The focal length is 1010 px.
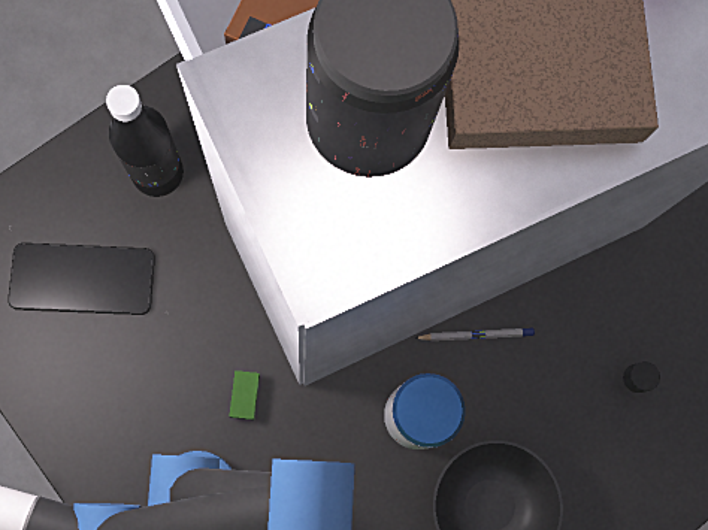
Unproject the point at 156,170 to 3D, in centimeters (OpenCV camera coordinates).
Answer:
(-20.9, -10.0, 106.2)

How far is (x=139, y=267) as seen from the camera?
1.128 meters

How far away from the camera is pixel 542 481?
1082 millimetres

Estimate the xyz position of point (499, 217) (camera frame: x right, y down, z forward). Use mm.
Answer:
(99, -33, 685)

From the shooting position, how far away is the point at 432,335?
1129mm

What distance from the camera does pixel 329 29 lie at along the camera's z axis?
21.40 inches

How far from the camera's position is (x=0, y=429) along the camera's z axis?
6.291 ft

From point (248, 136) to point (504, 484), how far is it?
0.582 metres

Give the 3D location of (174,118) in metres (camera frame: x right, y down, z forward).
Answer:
(-0.210, -0.171, 1.173)

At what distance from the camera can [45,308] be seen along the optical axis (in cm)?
111.3

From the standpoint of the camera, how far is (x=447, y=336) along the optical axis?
112.9cm

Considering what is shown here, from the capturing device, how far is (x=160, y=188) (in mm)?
1125

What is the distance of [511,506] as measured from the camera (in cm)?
110.0

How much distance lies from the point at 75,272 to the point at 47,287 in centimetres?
3.5
